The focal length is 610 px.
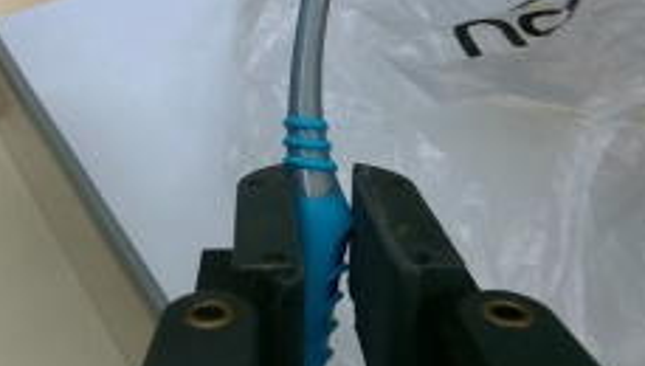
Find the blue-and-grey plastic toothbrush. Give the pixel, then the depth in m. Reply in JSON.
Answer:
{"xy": [316, 139], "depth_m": 0.093}

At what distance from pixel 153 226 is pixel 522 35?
18.3 cm

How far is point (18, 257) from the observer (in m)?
0.261

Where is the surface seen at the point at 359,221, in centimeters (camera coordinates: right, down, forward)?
(0.5, 0.5, 8.9)

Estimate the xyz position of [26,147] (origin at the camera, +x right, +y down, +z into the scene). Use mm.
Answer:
(-122, -14, 242)

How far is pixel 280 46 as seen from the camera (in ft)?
0.906

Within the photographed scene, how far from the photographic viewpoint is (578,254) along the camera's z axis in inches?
12.43

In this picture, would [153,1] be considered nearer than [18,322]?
No

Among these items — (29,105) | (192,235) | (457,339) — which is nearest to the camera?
(457,339)

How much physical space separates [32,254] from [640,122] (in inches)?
13.55

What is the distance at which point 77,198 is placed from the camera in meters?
0.200

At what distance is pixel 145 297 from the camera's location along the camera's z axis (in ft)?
0.579

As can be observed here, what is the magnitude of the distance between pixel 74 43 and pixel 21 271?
5.79 inches

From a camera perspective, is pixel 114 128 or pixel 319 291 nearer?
pixel 319 291

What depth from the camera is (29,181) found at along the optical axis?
275 millimetres

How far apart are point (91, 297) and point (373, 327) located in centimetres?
20.2

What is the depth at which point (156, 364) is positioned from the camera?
59mm

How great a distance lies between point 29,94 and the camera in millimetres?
208
